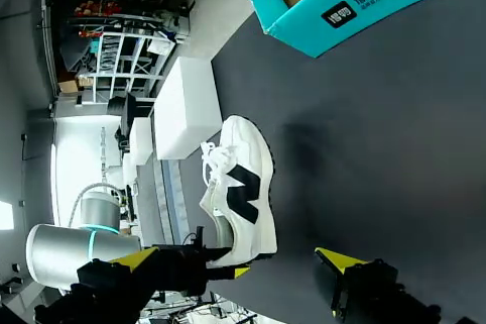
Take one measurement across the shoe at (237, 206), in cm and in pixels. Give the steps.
True size ~ 28.1 cm
Opposite edges: (233, 116), (240, 263)
Size in the image = sqrt((240 - 233)**2 + (263 - 116)**2) = 147 px
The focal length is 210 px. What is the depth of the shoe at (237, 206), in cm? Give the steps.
Depth = focal length * true size / size in the image = 210 * 28.1 / 147 = 40.1 cm
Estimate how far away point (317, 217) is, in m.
0.447
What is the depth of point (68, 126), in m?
3.624
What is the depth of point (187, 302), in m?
2.031
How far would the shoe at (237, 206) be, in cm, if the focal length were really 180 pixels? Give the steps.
Depth = focal length * true size / size in the image = 180 * 28.1 / 147 = 34.4 cm
